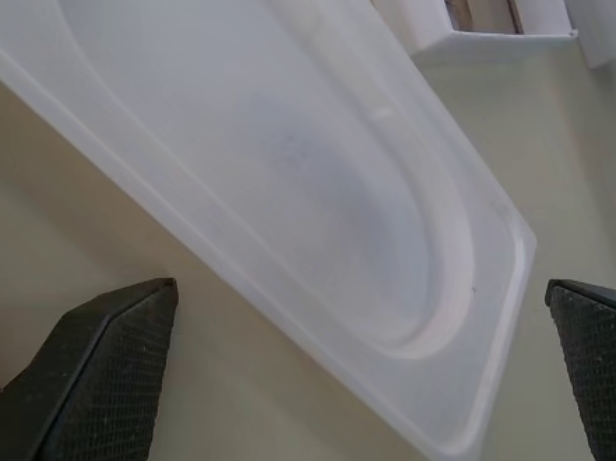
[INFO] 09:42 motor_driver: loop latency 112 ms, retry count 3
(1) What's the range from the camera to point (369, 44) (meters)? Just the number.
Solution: 0.148
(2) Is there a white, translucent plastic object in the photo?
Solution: Yes, there is a white, translucent plastic object.
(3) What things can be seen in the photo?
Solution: A whitish plastic lid or tray, part of a white box-like object, two dark textured gripper fingers and a plain surface are in view.
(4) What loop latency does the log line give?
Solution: The log line gives a loop latency of 112 ms.
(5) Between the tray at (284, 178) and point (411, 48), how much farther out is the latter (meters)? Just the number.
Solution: 0.035
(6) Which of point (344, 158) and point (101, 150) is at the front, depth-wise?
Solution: point (101, 150)
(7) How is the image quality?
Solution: Soft and slightly blurry, with dim lighting.
